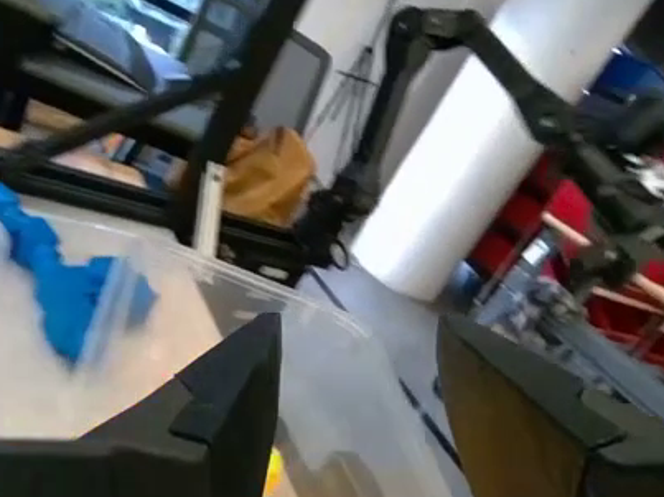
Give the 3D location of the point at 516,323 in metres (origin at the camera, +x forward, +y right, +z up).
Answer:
(2.164, 0.727, -0.297)

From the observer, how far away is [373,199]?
0.851 m

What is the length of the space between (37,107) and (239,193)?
0.688 meters

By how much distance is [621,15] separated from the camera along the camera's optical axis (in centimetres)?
290.9

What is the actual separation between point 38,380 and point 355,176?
566 millimetres

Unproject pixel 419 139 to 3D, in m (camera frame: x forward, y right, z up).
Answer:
(3.341, 0.534, 0.679)

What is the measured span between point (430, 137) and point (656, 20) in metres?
2.290

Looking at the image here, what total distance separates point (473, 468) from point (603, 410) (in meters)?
0.028

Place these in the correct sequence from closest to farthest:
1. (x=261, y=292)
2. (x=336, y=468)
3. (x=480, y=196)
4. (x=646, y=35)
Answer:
1. (x=261, y=292)
2. (x=336, y=468)
3. (x=480, y=196)
4. (x=646, y=35)

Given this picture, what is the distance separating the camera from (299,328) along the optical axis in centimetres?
39.5

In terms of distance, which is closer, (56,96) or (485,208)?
(56,96)

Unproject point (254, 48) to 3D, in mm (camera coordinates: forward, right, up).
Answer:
(619, -92, 235)

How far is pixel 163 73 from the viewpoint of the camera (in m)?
1.163

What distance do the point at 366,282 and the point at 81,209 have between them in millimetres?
2826

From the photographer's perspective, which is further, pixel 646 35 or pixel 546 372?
pixel 646 35

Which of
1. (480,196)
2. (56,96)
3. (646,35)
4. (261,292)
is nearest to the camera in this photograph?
(261,292)

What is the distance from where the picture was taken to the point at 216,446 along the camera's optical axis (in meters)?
0.060

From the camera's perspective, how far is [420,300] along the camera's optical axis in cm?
349.3

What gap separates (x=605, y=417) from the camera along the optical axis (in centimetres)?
6.5

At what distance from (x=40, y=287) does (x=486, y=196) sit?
2985 millimetres

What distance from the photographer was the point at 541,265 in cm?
223.4

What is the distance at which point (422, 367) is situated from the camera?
2732mm

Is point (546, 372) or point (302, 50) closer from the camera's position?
point (546, 372)
